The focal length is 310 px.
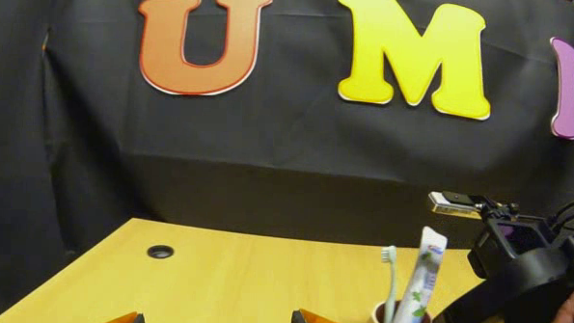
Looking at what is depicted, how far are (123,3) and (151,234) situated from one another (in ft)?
2.07

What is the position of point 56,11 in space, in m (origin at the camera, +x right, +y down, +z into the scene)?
(-0.550, -0.468, 0.527)

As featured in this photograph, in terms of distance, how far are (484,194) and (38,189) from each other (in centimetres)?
107.7

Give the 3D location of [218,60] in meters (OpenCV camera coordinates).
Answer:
(-0.134, -0.244, 0.601)

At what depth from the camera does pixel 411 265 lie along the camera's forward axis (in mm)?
578

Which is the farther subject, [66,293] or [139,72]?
[139,72]

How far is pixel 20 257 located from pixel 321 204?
2.442 feet

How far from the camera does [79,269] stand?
378mm

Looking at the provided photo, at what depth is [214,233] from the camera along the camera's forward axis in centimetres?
61.8

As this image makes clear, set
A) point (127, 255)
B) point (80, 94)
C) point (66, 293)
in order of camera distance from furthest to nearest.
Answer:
point (80, 94) > point (127, 255) > point (66, 293)

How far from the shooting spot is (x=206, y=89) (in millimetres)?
604

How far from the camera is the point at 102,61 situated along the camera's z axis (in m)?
0.57

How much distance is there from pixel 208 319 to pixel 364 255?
1.247ft

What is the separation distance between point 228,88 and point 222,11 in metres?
0.21

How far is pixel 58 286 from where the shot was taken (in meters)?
0.32

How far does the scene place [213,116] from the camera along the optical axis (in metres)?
0.61

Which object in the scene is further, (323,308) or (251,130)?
(251,130)

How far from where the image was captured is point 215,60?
1.971 feet

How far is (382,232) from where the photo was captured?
2.121 feet

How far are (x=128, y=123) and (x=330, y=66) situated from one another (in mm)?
457

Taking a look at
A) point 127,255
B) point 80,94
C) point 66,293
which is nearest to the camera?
point 66,293

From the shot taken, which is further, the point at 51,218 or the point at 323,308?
the point at 51,218

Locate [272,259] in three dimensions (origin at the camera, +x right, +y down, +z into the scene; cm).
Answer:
(-2.2, 20.6, 54.2)
